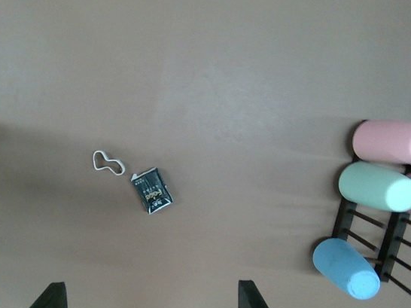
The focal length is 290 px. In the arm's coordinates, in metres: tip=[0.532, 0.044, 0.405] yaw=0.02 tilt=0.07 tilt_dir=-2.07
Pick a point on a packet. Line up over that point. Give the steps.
Packet: at (151, 190)
Where the gripper would land: (171, 174)
Error right in the picture ~ -0.036 m
Error up in the picture ~ -0.025 m
Picture right, in the arm's axes = (cos(yaw), sin(yaw)) = (cos(0.02), sin(0.02)) = (1.000, 0.020)
Picture up, in the arm's axes = (-sin(yaw), cos(yaw)) = (-0.020, 1.000)
Move = error right * picture right + error up * picture up = -0.036 * (1.000, 0.020) + (-0.025) * (-0.020, 1.000) = (-0.035, -0.026) m
Target = tip + move = (0.532, 0.044) + (-0.035, -0.026) = (0.497, 0.018) m
Distance to move = sqrt((-0.035)**2 + (-0.026)**2) = 0.044 m
Lined up to begin with (within 0.02 m)? 0.044 >= 0.02, so no
